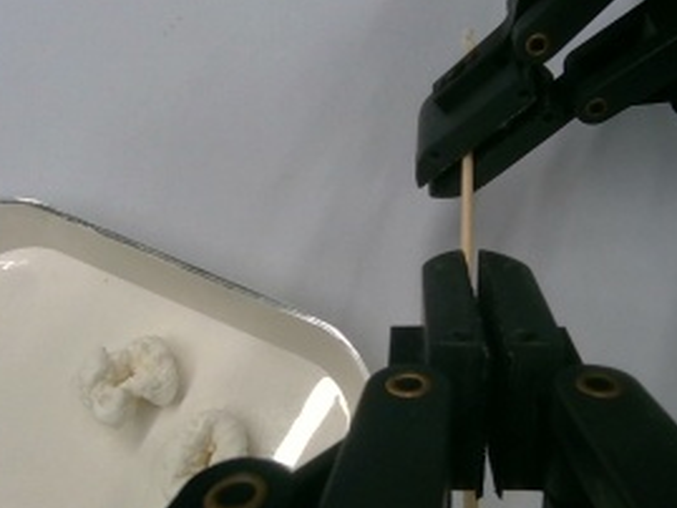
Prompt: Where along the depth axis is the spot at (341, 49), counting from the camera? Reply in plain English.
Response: The spot at (341, 49) appears at a camera distance of 21.7 cm.

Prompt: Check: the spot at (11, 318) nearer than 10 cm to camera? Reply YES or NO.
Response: NO.

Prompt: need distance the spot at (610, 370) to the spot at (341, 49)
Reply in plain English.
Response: From the spot at (610, 370) to the spot at (341, 49) it is 18.2 cm.

